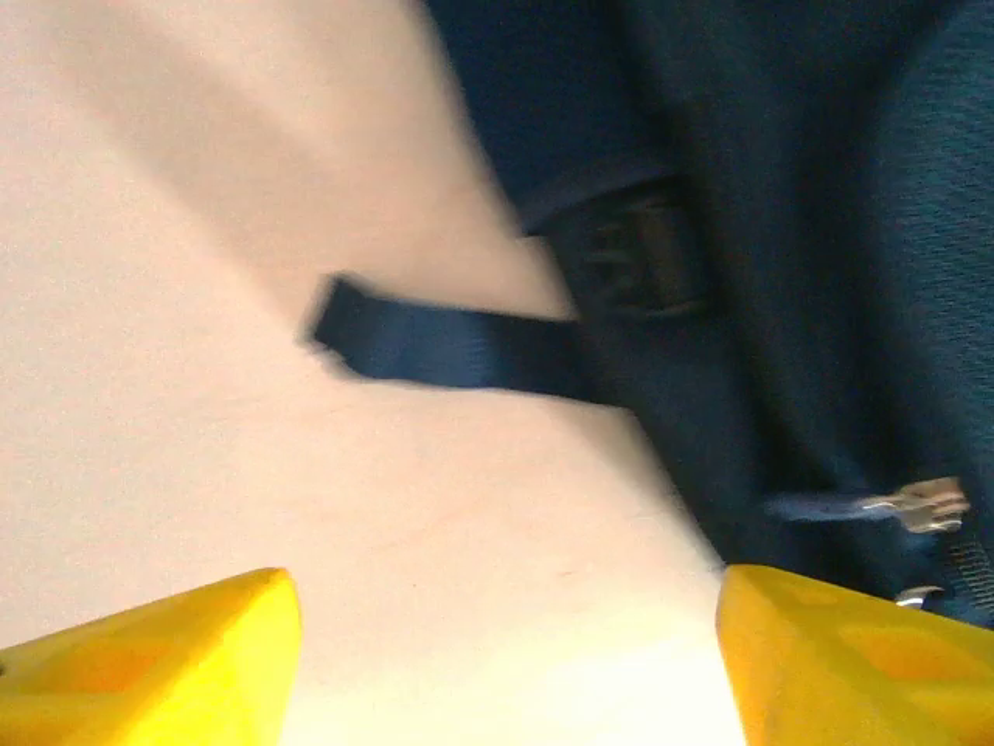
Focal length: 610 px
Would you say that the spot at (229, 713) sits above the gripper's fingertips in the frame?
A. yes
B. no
B. no
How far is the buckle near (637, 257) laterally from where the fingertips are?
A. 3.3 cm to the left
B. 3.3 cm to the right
B. 3.3 cm to the right
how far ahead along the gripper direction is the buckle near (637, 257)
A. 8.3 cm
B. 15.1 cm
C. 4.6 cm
A. 8.3 cm
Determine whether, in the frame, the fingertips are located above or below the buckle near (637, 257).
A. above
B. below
B. below
